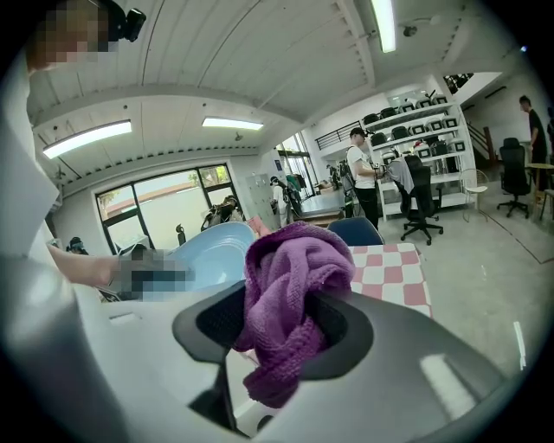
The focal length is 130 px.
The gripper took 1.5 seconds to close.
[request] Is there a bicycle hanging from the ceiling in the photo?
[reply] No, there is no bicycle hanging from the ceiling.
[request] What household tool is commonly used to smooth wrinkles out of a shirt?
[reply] A clothes iron
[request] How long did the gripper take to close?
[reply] It took 1.5 seconds.
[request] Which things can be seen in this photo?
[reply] Gripper, towel, light blue dish, checkered tabletop, office chairs, shelves, people, windows, ceiling lights
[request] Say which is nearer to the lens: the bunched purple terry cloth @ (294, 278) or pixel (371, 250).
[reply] The bunched purple terry cloth @ (294, 278)
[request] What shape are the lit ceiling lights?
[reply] They are long, narrow rectangles.
